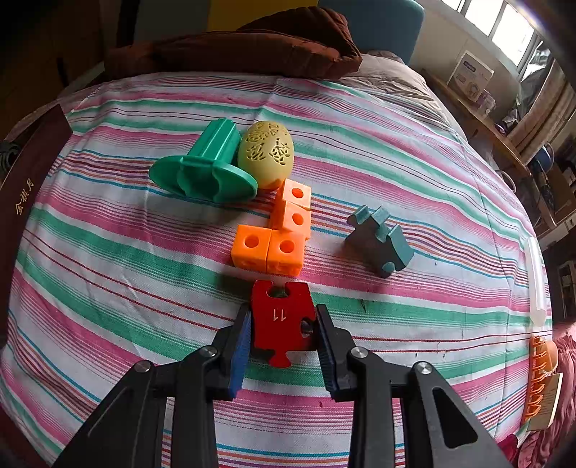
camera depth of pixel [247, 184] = 132 mm.
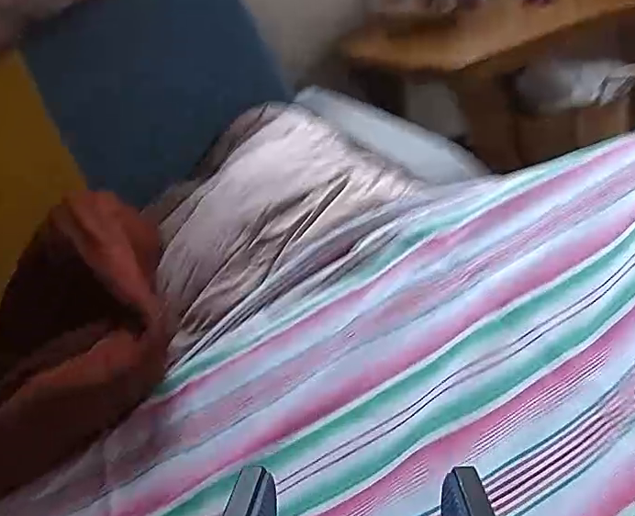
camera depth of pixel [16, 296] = 634 mm.
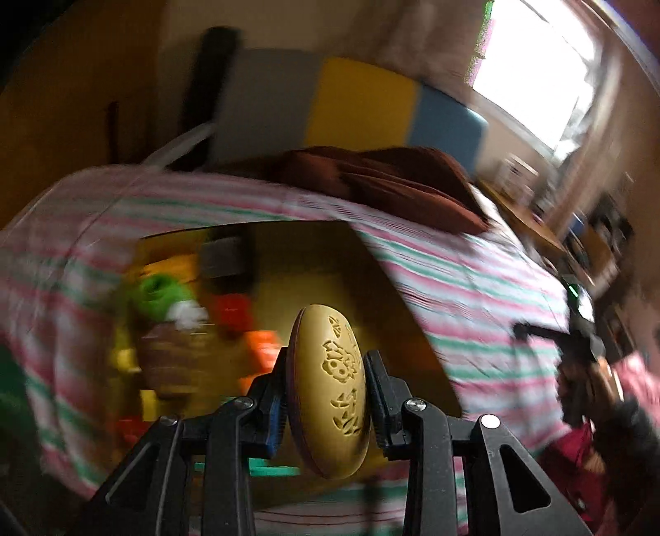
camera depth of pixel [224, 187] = 424 mm.
